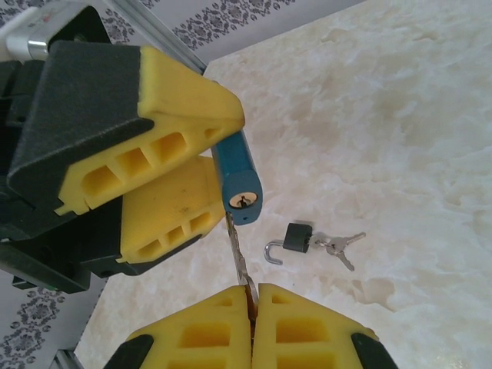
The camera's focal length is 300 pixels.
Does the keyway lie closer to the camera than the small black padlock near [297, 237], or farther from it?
closer
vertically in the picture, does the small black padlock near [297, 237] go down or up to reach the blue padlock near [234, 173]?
up
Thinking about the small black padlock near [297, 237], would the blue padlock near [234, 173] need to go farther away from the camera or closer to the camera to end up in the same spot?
farther
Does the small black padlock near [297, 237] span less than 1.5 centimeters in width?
no
